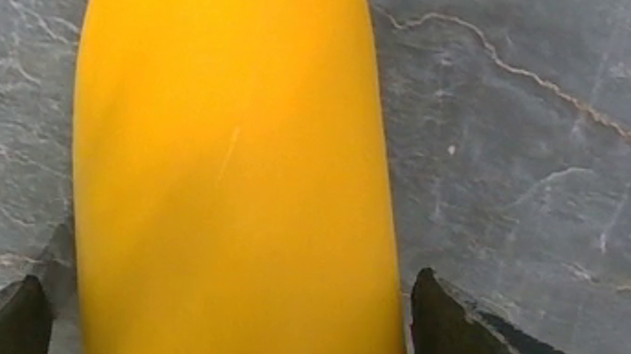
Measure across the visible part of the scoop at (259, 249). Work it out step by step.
True size: about 5.4 cm
Endpoints: (76, 264), (394, 238)
Size in pixels = sqrt((394 - 76)^2 + (264 - 238)^2) = 319 px
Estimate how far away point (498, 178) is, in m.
0.163
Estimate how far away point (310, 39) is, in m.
0.129
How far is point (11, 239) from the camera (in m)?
0.149
